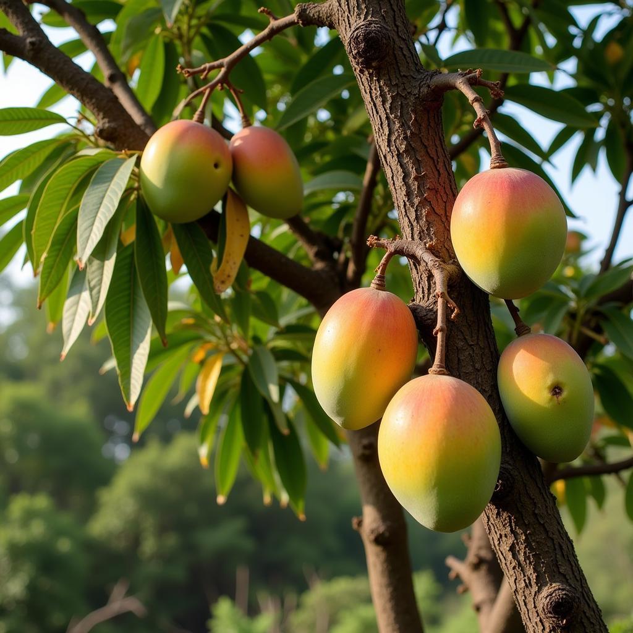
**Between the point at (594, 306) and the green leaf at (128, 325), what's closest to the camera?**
The green leaf at (128, 325).

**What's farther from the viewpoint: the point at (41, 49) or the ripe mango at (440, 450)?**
The point at (41, 49).

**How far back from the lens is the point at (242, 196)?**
90.8 centimetres.

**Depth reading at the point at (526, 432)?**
66.7 centimetres.

